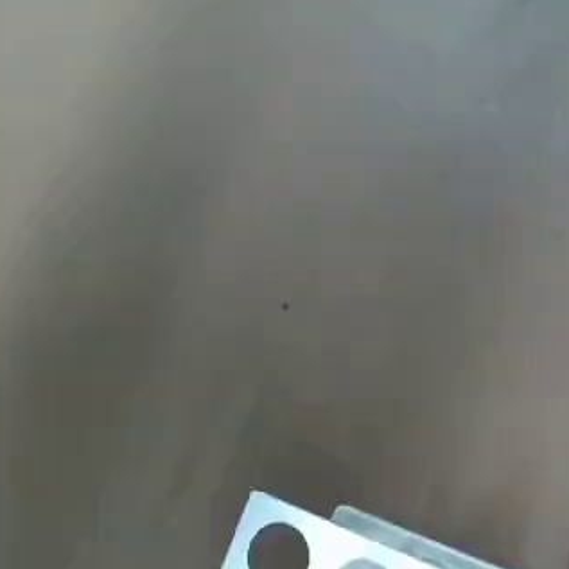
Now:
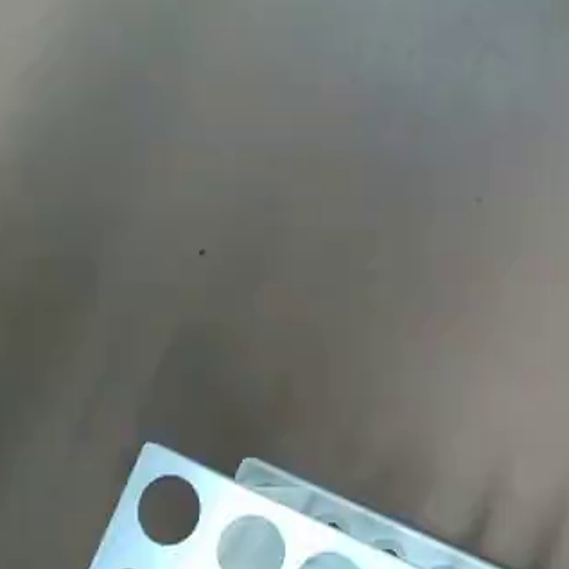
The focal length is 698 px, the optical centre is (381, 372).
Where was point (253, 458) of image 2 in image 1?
[348, 506]
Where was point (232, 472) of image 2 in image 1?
[330, 518]
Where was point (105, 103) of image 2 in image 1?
[191, 175]
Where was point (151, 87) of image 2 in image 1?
[234, 157]
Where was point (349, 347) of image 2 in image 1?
[436, 393]
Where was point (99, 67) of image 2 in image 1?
[185, 143]
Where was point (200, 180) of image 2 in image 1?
[283, 240]
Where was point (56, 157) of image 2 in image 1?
[147, 228]
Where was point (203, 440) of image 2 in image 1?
[297, 491]
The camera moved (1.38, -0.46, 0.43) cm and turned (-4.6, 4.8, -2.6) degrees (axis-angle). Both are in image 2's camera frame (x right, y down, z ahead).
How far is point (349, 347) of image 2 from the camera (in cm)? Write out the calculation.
In image 1: (436, 393)
Lens distortion: small
Without the rotation = (436, 393) rotated by (4.6, -4.8, 2.6) degrees = (378, 338)
Parallax in x = 378 - 349 = 29 px
Pixels from centre = 378 - 381 = -3 px
Depth = (focal length × move right - pixels from centre × move ahead) / parallax = (698 × 1.38 - (-3) × 0.43) / 29 = (963.24 - (-1.29)) / 29 = 964.53 / 29 = 33.3 cm
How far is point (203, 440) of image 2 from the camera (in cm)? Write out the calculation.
In image 1: (297, 491)
Lens distortion: small
Without the rotation = (297, 491) rotated by (4.6, -4.8, 2.6) degrees = (234, 430)
Parallax in x = 234 - 203 = 31 px
Pixels from centre = 234 - 381 = -147 px
Depth = (focal length × move right - pixels from centre × move ahead) / parallax = (698 × 1.38 - (-147) × 0.43) / 31 = (963.24 - (-63.21)) / 31 = 1026.45 / 31 = 33.1 cm
